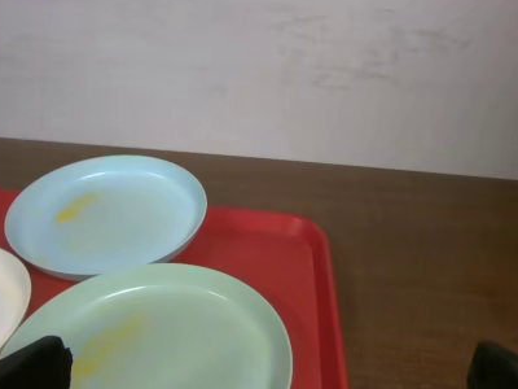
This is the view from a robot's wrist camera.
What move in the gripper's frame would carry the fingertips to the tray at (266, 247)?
left: 0.3 centimeters, down: 14.4 centimeters, forward: 30.0 centimeters
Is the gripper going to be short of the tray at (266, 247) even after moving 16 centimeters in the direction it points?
yep
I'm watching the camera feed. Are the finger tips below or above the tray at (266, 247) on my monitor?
below
